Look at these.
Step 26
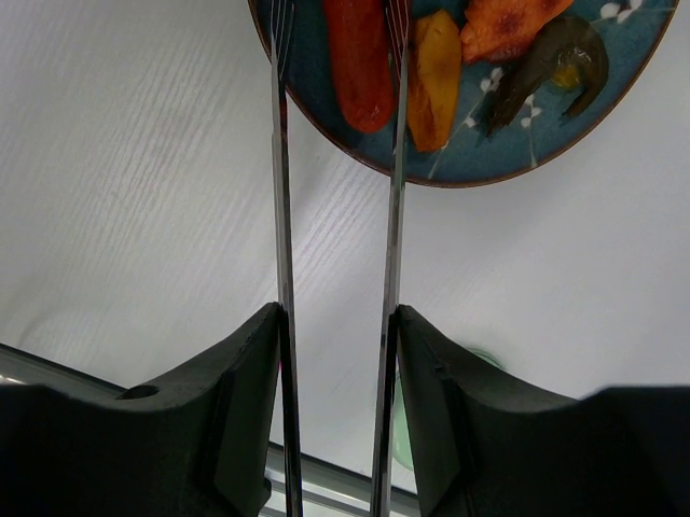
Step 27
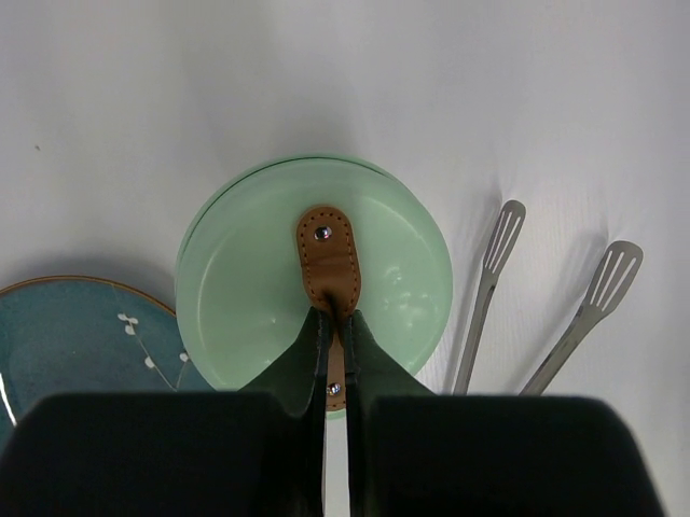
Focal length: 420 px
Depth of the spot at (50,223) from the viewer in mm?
roughly 307 millimetres
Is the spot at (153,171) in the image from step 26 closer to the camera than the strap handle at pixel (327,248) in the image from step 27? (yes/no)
no
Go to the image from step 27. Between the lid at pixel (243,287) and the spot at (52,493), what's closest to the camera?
the spot at (52,493)
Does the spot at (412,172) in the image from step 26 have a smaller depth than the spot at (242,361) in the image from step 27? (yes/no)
no
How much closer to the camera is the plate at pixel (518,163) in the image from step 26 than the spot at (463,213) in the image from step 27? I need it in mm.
87 millimetres
